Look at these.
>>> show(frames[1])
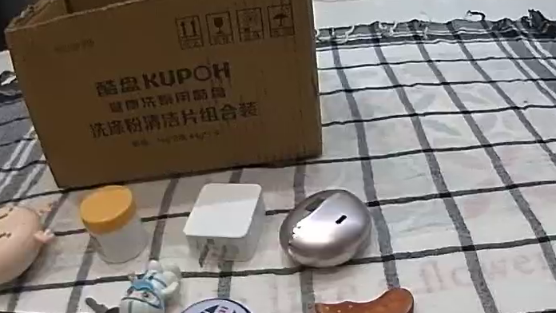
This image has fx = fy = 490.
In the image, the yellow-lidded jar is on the left.
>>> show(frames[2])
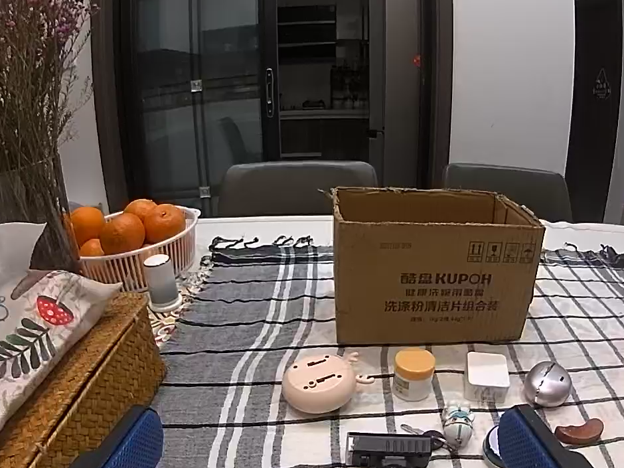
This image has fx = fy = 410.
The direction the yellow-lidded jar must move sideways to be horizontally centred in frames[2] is left.
